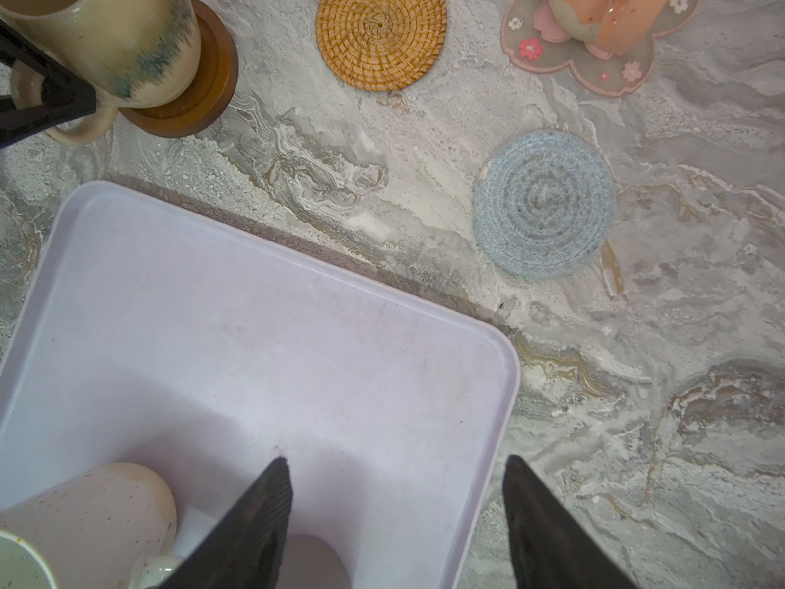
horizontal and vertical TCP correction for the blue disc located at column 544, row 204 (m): right: 0.115, up: 0.028
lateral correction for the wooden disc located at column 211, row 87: left
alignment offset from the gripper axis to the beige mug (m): left: 0.162, up: 0.121
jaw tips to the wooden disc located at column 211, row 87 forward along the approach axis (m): 0.245
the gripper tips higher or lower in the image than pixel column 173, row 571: higher
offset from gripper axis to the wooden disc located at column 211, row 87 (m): left: 0.149, up: 0.105
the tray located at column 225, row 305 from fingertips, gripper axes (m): left: 0.135, down: 0.042, forward: 0.168
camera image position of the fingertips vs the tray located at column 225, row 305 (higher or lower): lower
